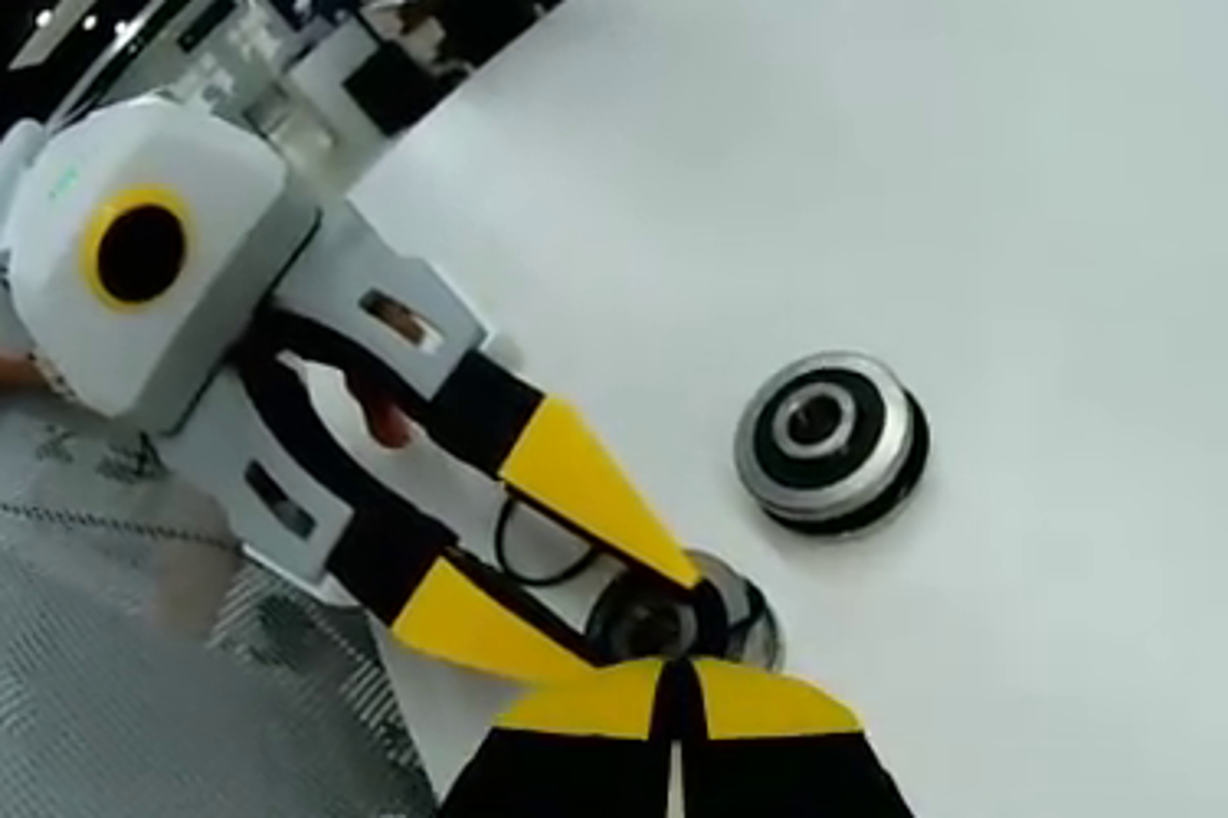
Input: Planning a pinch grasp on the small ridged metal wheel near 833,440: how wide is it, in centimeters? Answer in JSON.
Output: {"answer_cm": 4.0}
